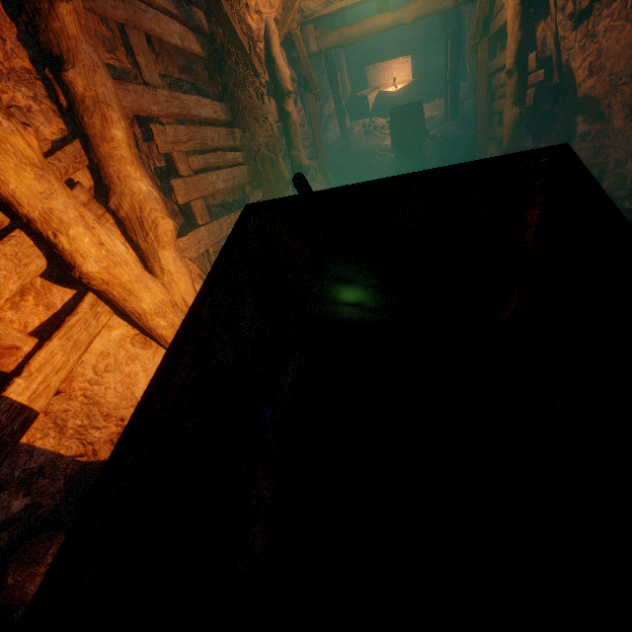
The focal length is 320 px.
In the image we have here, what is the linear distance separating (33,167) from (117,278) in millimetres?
750

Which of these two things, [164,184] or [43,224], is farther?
[164,184]

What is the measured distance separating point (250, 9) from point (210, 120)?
260 cm

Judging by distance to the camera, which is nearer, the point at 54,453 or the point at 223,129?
the point at 54,453

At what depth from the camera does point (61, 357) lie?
6.70ft

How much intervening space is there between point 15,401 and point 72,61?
216 cm

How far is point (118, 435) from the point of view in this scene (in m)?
2.46

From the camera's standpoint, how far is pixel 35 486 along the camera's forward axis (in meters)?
2.17

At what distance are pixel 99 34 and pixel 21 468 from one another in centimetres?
361

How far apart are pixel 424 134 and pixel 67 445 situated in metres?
11.1

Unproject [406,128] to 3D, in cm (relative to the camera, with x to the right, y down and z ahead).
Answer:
(276, -572, 966)

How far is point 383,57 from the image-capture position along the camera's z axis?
14.2 meters

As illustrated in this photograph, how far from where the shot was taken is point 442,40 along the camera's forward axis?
14.4 meters

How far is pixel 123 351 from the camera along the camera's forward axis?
2.48 m

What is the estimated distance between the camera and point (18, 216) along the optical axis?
1.83 metres

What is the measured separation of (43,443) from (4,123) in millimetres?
1971

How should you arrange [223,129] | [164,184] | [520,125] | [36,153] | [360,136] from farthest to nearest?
[360,136], [520,125], [223,129], [164,184], [36,153]

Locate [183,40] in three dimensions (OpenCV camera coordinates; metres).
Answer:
(-1.49, -3.08, 3.54)

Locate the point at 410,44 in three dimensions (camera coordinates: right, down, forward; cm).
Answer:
(432, -1242, 1448)

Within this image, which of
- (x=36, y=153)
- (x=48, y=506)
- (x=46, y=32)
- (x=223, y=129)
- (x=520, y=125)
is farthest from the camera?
(x=520, y=125)

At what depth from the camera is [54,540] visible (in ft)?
6.82

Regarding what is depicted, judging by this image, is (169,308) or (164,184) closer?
(169,308)

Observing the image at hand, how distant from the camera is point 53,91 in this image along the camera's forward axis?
229cm
